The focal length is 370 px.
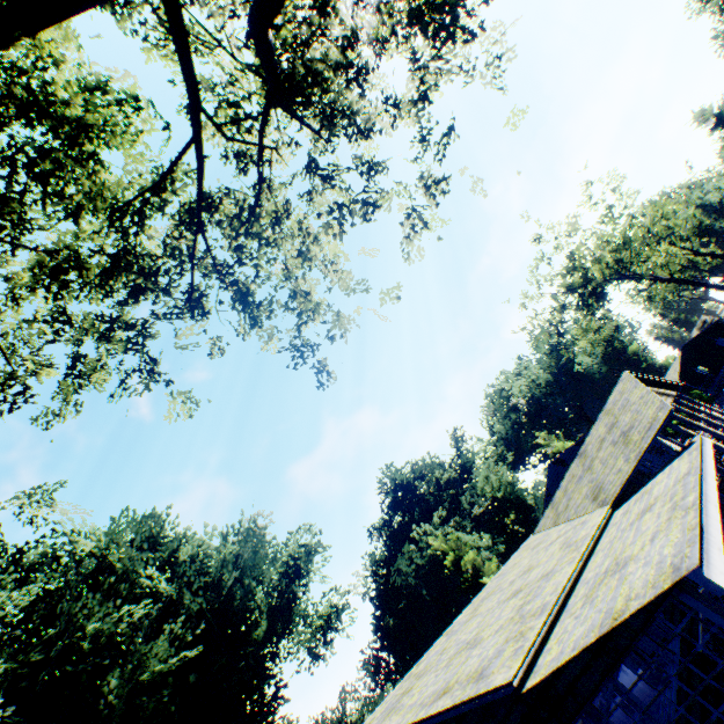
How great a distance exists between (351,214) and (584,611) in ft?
30.7

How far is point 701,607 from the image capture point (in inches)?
212

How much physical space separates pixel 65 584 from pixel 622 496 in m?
33.6

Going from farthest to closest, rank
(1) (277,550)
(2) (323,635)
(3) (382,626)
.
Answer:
(3) (382,626) → (1) (277,550) → (2) (323,635)

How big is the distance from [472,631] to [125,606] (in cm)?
2275

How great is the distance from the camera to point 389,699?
37.0ft

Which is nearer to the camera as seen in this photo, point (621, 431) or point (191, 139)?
point (191, 139)

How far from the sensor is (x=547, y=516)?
800 inches

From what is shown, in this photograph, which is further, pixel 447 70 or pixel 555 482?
pixel 555 482

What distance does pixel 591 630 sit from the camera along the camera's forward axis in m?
6.27

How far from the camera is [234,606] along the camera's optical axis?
104ft

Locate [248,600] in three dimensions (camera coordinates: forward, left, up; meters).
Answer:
(34.33, 10.47, -22.07)

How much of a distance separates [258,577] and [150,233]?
34825 mm

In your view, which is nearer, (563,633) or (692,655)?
(692,655)

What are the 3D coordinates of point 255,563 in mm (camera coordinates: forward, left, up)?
(35900, 10280, -19494)

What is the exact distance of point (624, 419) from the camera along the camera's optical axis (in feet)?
52.1

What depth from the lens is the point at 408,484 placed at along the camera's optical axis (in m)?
53.8

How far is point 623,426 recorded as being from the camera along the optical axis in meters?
15.7

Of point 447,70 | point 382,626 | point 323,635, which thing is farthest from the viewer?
point 382,626

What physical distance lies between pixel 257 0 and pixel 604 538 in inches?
608

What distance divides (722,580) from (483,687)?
480 centimetres

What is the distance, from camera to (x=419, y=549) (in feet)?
149

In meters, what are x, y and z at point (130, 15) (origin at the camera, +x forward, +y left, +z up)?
(7.88, 4.88, 7.31)
